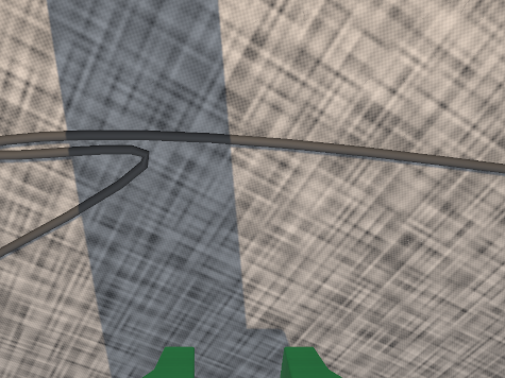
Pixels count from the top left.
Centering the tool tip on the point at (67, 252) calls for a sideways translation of 3.7 inches to the left.
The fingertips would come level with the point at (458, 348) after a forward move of 6.2 inches.
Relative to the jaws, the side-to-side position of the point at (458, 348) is 7.2 inches to the right.
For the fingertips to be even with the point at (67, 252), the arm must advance 6.0 inches.
